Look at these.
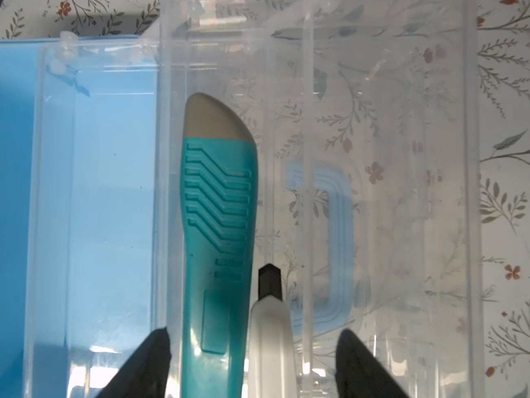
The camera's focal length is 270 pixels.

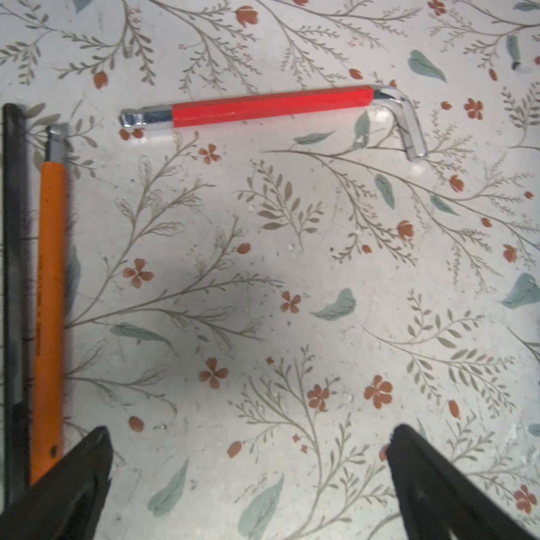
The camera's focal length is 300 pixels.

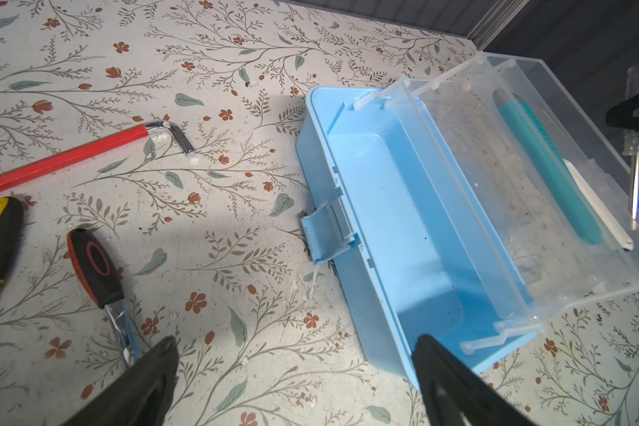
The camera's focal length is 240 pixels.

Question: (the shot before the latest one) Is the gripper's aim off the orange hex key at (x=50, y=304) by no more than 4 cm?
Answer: nope

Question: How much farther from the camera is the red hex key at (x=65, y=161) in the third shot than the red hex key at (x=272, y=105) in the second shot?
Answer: 3.2 cm

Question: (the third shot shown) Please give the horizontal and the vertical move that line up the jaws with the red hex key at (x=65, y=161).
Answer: left 20.3 cm; up 3.0 cm

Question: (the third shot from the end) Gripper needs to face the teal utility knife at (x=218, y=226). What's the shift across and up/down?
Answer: left 1.3 cm; up 2.4 cm

